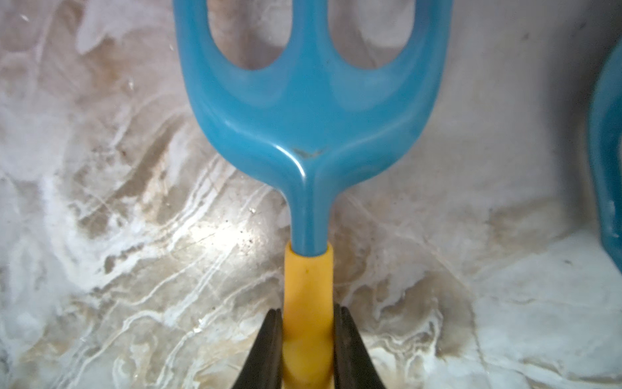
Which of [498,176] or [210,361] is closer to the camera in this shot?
[498,176]

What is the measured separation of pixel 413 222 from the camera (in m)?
0.091

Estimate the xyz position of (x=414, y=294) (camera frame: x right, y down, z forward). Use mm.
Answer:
(45, 41, 99)

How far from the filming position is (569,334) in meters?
0.101

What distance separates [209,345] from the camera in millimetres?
110

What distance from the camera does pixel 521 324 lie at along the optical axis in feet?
0.329

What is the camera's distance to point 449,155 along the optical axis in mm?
83

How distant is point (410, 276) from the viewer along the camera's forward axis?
3.80 inches

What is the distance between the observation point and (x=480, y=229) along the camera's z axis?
0.090 m

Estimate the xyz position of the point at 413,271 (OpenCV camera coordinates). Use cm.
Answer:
(4.4, 3.1, 9.6)

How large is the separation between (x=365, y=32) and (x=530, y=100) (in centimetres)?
6.1

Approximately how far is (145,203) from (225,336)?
69 mm

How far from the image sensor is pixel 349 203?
3.53 inches

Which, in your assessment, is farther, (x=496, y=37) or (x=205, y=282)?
(x=205, y=282)

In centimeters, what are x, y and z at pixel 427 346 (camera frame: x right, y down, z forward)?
(5.5, 6.6, 10.5)

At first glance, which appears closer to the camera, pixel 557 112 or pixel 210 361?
pixel 557 112

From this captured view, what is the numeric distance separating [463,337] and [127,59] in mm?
174

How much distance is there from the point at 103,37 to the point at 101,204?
0.060 metres

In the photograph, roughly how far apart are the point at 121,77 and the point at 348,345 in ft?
0.389

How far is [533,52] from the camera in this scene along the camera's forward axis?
2.92 inches

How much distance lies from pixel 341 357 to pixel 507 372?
0.323 feet
